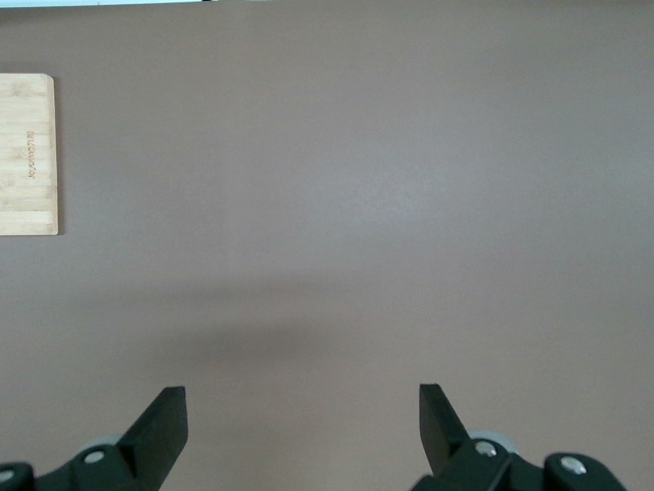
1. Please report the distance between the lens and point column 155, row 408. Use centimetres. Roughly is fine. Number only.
13
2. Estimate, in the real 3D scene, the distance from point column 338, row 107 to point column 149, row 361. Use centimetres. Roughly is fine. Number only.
49
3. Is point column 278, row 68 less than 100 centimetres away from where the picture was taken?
yes
